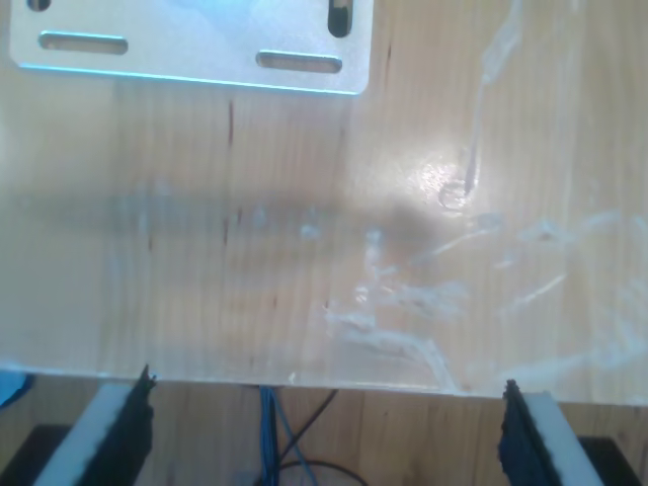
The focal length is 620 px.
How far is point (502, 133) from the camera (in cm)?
24.2
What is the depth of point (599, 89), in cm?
24.4
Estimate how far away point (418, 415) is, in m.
1.002
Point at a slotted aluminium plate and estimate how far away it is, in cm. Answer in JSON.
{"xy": [208, 41], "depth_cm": 22.5}
